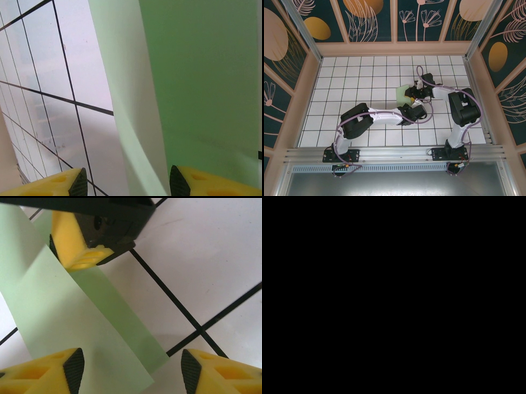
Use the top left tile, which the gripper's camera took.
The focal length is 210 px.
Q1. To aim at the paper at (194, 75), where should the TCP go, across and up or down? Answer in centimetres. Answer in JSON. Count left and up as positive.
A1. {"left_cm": -3.2, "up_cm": 3.6}

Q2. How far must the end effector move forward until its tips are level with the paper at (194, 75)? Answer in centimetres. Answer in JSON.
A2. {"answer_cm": 3.0}

